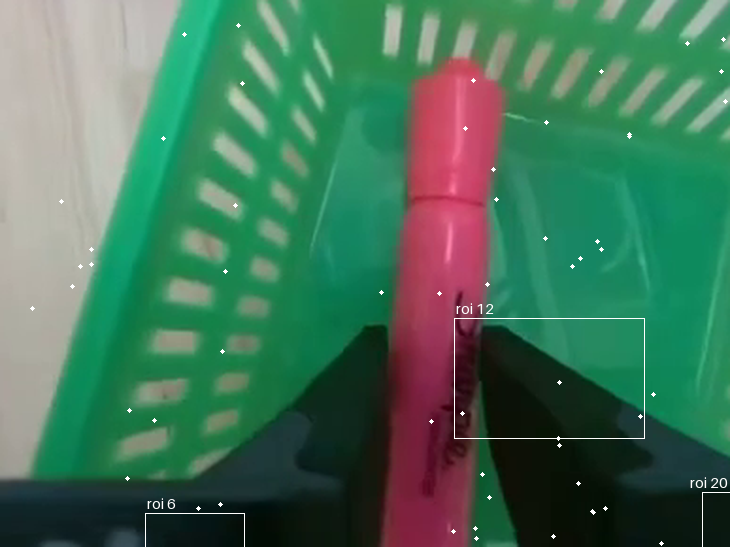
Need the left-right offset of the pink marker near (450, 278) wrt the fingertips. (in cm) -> 0.1 cm to the right
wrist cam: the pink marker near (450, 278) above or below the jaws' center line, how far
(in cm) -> 1.8 cm up
